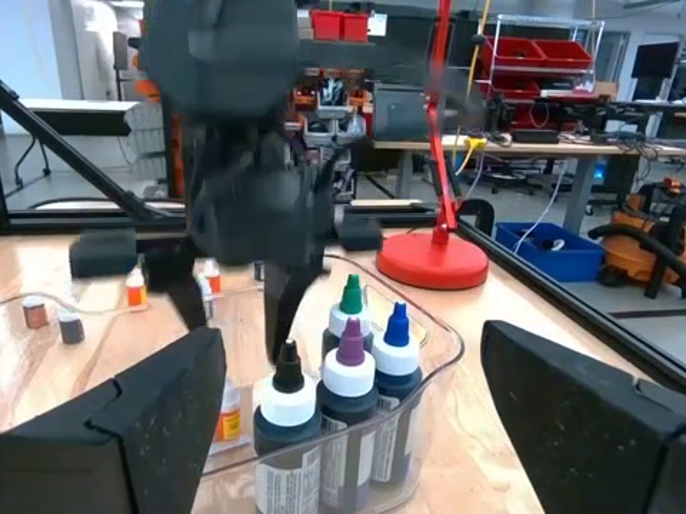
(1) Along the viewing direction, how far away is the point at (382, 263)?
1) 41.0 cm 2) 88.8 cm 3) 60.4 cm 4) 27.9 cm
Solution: 3)
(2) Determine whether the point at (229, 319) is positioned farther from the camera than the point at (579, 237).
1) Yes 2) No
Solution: 2)
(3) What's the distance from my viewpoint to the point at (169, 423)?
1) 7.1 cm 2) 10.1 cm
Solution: 1)
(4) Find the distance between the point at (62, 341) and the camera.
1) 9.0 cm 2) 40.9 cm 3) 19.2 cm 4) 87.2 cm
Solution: 2)
